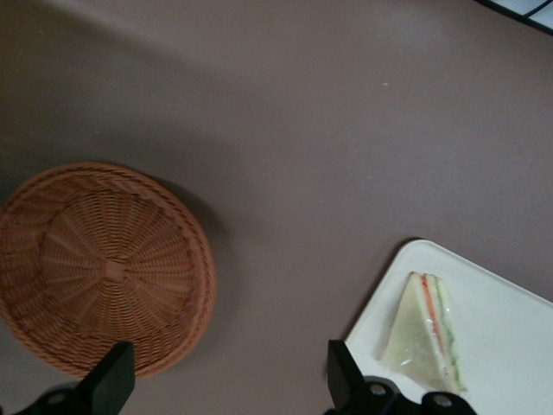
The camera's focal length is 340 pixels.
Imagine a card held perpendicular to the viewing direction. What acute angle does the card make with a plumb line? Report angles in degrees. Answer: 81
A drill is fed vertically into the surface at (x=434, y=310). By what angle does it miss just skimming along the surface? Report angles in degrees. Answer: 89
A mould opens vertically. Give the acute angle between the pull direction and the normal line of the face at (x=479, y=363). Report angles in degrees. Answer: 1
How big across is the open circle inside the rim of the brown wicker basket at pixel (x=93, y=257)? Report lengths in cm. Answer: 27
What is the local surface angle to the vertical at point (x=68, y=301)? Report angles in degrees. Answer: 88
